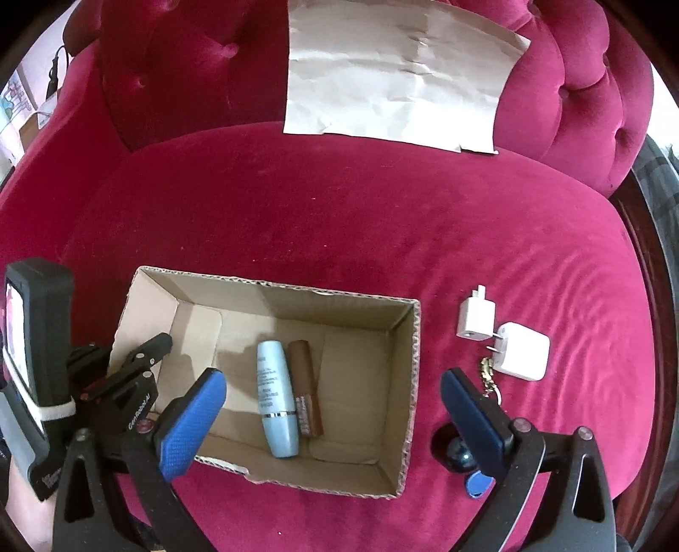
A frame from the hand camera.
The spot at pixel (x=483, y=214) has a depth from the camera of 25.2 cm.
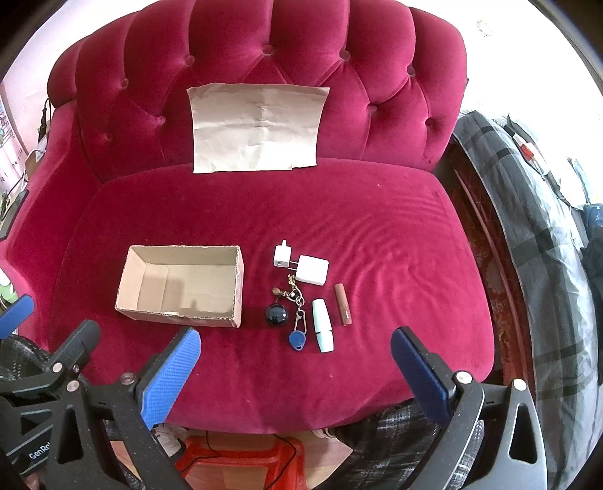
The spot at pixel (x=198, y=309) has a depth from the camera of 36.4 cm.
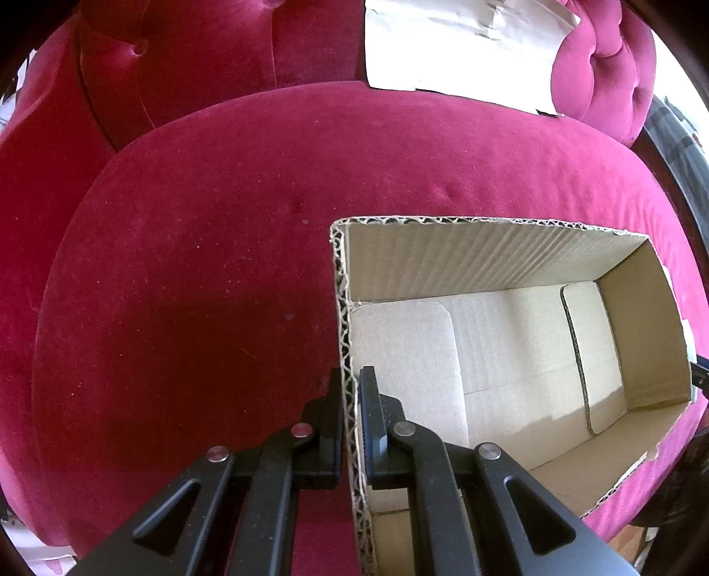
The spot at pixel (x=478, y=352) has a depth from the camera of 13.4 cm.
